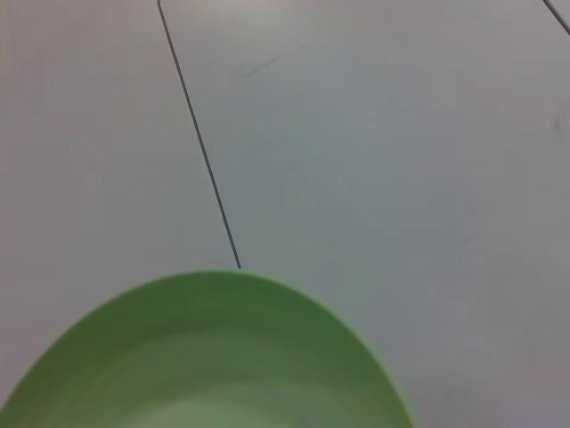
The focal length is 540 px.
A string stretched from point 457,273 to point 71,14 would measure 684 mm.
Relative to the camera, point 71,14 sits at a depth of 823 mm.
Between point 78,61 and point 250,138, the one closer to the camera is point 250,138.
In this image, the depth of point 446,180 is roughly 520 mm.
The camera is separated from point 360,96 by 585 mm.
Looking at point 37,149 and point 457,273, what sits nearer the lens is point 457,273.
